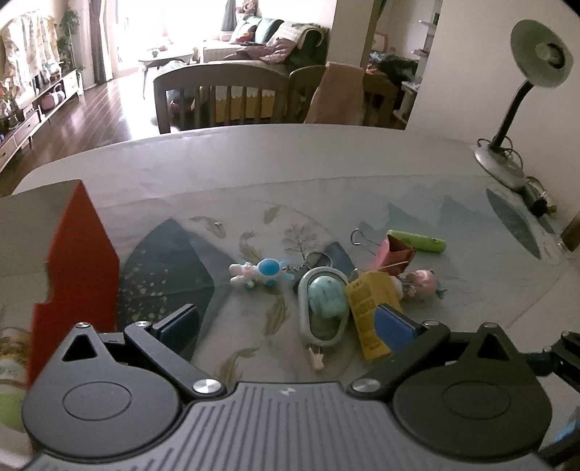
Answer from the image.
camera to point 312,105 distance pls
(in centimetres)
90.0
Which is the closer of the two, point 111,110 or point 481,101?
point 481,101
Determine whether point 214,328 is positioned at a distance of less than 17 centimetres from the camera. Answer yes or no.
No
